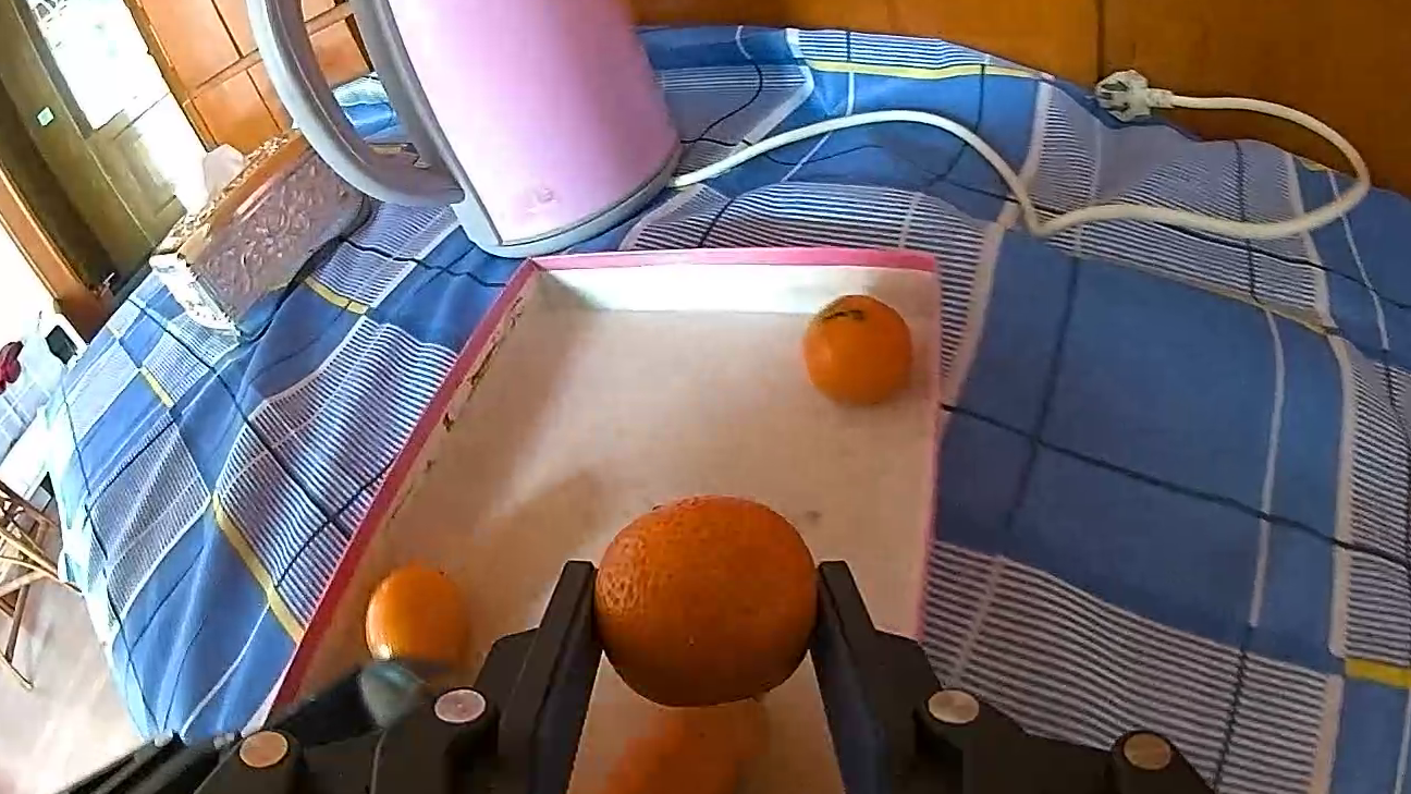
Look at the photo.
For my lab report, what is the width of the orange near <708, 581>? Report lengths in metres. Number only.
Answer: 0.035
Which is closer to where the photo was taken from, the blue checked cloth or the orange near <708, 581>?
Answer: orange
